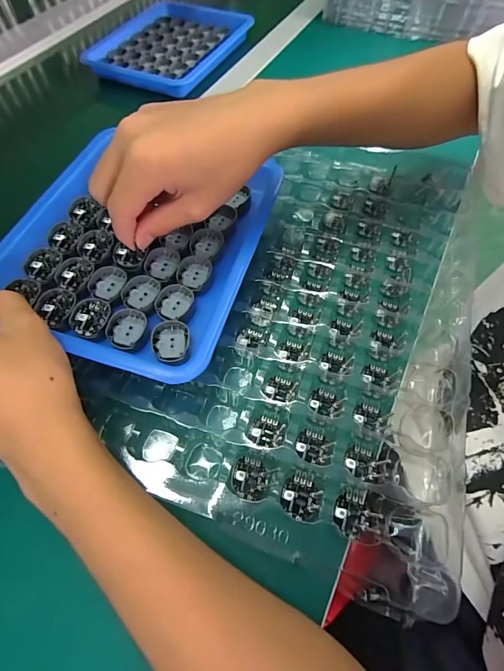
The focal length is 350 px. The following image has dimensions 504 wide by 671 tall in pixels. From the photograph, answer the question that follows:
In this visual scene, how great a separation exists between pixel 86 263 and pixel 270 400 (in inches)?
6.70

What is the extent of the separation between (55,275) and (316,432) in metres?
0.22

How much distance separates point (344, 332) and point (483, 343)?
4.11 inches

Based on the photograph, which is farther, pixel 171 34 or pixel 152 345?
pixel 171 34

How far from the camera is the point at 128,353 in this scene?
22.5 cm

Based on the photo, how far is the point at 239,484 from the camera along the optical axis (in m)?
0.21

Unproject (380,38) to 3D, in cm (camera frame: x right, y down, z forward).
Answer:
(19.7, -45.7, 53.3)

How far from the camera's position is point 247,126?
20.2 cm

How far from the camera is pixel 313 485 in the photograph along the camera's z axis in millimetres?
216

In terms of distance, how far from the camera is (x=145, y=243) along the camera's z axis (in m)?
0.24

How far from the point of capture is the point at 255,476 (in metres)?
0.22

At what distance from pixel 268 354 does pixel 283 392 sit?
0.03 m

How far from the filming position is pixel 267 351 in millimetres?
265

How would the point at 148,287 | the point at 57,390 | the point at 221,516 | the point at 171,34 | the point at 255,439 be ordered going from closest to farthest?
the point at 57,390
the point at 221,516
the point at 255,439
the point at 148,287
the point at 171,34

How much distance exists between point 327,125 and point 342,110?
13 millimetres

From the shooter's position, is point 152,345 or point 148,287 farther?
point 148,287

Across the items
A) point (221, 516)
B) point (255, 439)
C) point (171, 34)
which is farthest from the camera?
point (171, 34)

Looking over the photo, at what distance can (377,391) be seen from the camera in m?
0.25

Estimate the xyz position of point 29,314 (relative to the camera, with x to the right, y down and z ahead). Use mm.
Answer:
(-128, -12, 200)

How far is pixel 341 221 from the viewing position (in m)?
0.33

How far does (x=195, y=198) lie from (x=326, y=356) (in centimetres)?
14.4

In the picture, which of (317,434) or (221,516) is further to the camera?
(317,434)

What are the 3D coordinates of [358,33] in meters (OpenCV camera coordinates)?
(0.165, -0.468, 0.537)
